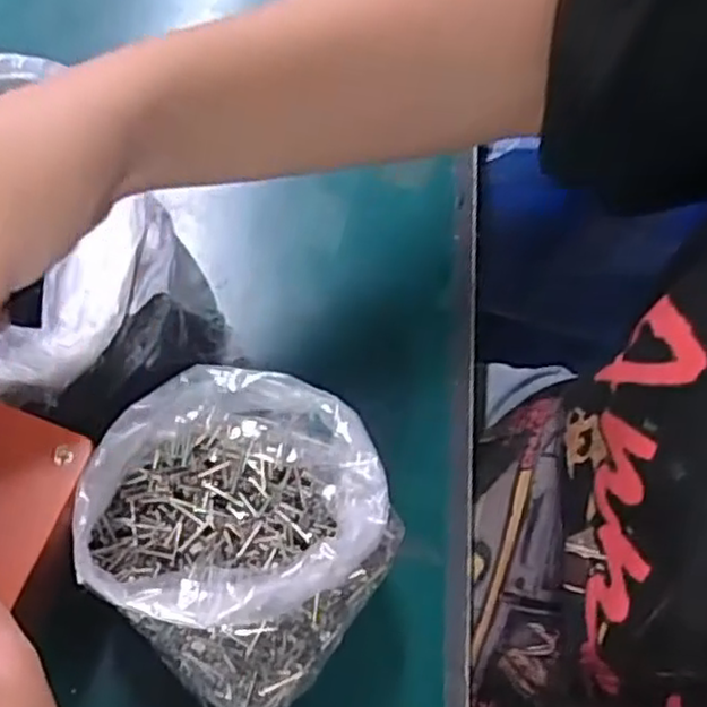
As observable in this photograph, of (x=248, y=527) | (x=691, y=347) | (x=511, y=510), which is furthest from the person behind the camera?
(x=511, y=510)

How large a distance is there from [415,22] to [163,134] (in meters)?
0.109

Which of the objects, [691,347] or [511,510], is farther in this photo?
[511,510]

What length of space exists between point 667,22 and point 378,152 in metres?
0.105

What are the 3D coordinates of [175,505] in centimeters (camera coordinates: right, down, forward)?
(-7.2, 6.2, 31.2)

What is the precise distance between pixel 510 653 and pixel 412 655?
46 mm

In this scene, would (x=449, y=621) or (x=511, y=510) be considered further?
(x=511, y=510)

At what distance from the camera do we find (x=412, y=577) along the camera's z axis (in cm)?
35.4

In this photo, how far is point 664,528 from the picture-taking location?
24.6cm

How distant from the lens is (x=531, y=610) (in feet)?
1.163

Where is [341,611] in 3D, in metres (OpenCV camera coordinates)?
(-0.005, 0.099, 0.294)

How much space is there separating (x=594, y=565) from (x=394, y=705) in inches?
4.27

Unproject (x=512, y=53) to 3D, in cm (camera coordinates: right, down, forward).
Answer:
(5.5, -10.4, 34.7)

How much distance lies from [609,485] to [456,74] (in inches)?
6.55

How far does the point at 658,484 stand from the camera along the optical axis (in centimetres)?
25.3

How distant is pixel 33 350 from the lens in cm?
32.9

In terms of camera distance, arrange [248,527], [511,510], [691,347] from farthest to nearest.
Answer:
[511,510] > [248,527] > [691,347]

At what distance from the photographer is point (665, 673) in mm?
222

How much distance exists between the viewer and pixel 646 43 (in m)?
0.319

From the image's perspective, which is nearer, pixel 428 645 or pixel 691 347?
pixel 691 347

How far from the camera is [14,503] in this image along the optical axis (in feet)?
0.931

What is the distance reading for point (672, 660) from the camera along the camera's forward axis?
223 mm

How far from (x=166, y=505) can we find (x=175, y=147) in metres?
0.130
